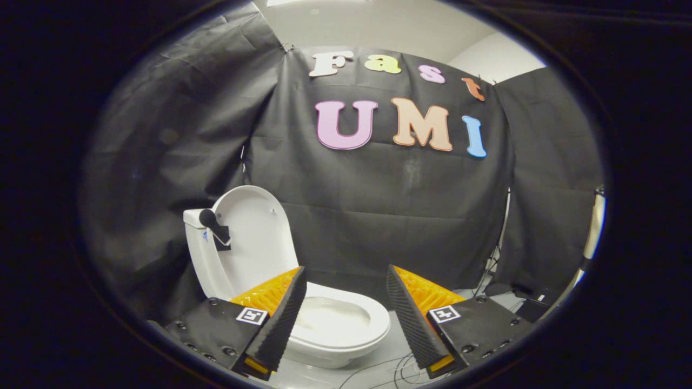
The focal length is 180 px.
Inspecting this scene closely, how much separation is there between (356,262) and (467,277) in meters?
0.726

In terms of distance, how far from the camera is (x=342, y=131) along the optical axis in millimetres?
771

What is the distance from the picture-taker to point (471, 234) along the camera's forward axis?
0.782 m

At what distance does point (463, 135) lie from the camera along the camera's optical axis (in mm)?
753

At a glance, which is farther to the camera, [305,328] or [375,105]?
[375,105]

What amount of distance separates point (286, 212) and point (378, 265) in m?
0.527

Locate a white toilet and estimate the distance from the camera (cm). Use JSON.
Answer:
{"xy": [335, 324], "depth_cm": 44.7}

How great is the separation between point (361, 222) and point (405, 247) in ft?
0.841

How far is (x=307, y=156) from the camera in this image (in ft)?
2.613

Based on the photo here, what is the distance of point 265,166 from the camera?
786 millimetres

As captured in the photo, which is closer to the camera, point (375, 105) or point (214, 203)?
point (214, 203)

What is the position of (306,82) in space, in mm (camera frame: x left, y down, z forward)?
(248, -779, 765)

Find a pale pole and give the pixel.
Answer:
(594, 232)

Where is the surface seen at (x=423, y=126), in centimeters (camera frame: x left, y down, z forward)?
(-35.6, -42.2, 73.8)

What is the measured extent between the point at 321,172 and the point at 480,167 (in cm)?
84.7

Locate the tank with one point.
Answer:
[197, 243]

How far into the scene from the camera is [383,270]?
79.9 cm

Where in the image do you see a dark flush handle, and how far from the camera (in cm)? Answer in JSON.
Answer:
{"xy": [213, 224], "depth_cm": 32.1}

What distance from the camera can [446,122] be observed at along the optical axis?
2.429ft

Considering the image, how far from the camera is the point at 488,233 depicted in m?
0.787

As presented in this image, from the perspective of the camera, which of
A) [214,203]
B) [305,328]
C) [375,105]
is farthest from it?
[375,105]
